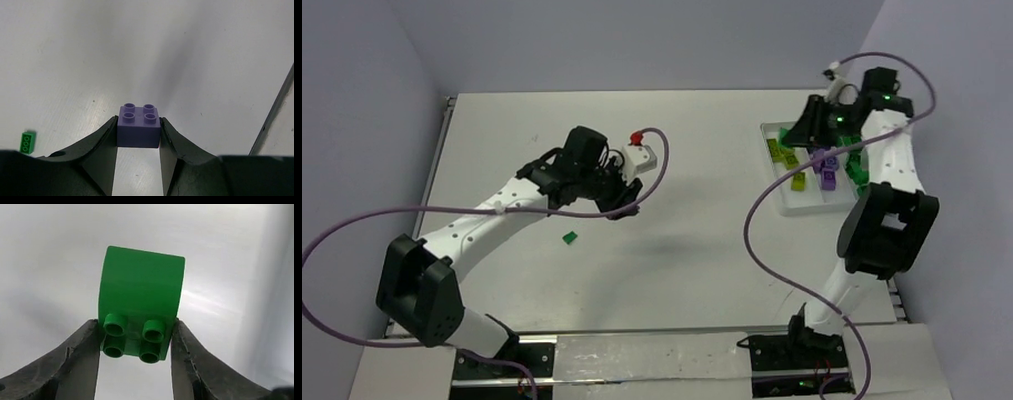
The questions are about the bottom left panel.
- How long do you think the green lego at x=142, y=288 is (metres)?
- 0.047 metres.
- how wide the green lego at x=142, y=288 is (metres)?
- 0.032 metres.
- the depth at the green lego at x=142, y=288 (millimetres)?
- 130 millimetres.
